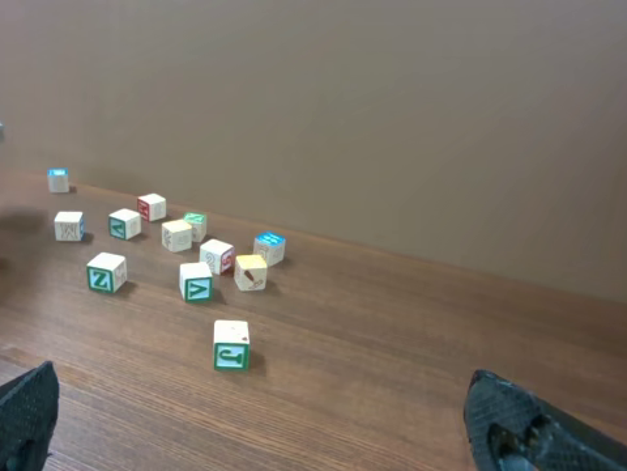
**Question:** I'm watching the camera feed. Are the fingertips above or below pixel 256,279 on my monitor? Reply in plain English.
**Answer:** In the picture, the fingertips are below pixel 256,279.

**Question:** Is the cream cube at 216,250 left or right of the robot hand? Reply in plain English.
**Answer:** left

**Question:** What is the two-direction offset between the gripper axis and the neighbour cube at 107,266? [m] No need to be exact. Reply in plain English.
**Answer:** Go 0.16 meters to the left and 0.14 meters down.

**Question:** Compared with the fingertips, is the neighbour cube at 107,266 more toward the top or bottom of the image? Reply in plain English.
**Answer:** The neighbour cube at 107,266 is closer to the top edge than the fingertips.

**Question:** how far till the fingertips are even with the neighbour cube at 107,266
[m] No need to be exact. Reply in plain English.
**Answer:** Around 0.32 meters forward.

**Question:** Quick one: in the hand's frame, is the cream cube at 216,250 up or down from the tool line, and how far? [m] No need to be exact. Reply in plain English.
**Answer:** The gripper's vertical error to the cream cube at 216,250, expressed in its own frame, is 0.15 meters down.

